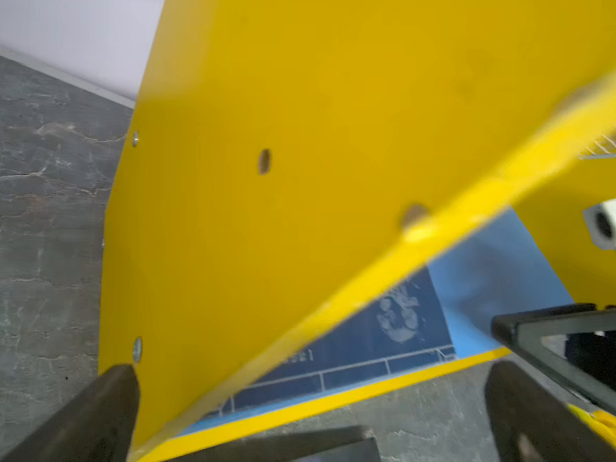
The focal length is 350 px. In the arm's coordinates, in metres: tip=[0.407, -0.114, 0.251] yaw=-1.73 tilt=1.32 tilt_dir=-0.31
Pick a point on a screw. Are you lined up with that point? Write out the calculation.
Screw: pixel (136, 347)
Going straight down, the gripper lands: below the picture
Gap right in the picture ≈ -0.033 m
Gap up in the picture ≈ 0.039 m
Picture right, in the arm's axes = (cos(yaw), sin(yaw)) = (cos(-1.73), sin(-1.73)) = (-0.159, -0.987)
Picture up, in the arm's axes = (-sin(yaw), cos(yaw)) = (0.987, -0.159)
Move = gap right × picture right + gap up × picture up = -0.033 × (-0.159, -0.987) + 0.039 × (0.987, -0.159) = (0.044, 0.026) m
Target = tip + move = (0.407, -0.114) + (0.044, 0.026) = (0.451, -0.088) m
Length of the move = √(0.044² + 0.026²) = 0.051 m
Lined up (within 0.02 m)? 0.051 ≥ 0.02, so no
